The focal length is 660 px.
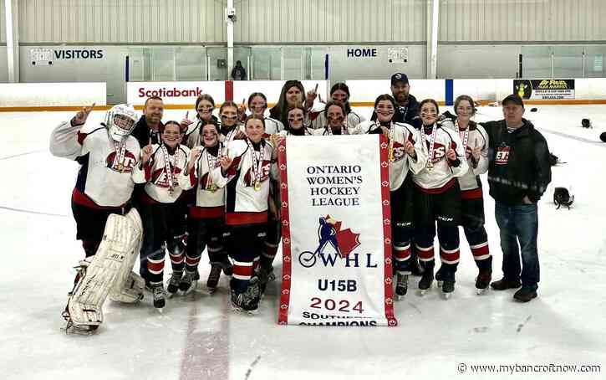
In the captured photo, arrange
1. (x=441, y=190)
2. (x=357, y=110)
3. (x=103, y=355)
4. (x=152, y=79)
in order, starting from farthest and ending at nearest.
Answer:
(x=152, y=79), (x=357, y=110), (x=441, y=190), (x=103, y=355)

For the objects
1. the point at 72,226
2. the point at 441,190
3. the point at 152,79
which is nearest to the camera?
the point at 441,190

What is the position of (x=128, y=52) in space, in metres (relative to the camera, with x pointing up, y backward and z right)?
(3.96, -19.00, -5.03)

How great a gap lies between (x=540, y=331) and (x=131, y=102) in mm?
13465

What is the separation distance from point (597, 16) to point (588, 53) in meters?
2.11

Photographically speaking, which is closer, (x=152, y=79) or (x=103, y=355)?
(x=103, y=355)

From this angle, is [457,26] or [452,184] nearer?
[452,184]

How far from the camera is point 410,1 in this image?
19344 mm

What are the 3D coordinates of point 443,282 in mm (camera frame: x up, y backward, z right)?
(-583, -4160, 886)

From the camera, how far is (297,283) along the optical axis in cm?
378

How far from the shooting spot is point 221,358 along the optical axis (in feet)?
10.4

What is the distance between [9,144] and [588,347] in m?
9.14

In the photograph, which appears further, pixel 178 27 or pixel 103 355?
pixel 178 27

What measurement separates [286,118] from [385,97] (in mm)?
739

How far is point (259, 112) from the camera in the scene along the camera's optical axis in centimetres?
434

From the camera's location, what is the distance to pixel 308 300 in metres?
3.72

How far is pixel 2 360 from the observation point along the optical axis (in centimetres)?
315

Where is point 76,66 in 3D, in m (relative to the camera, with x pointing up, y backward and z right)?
(3.58, -19.12, -6.57)

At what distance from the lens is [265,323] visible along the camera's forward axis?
3678mm

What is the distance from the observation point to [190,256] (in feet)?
13.7

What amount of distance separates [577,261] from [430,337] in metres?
1.96

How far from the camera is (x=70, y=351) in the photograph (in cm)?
326

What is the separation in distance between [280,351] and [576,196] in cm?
464
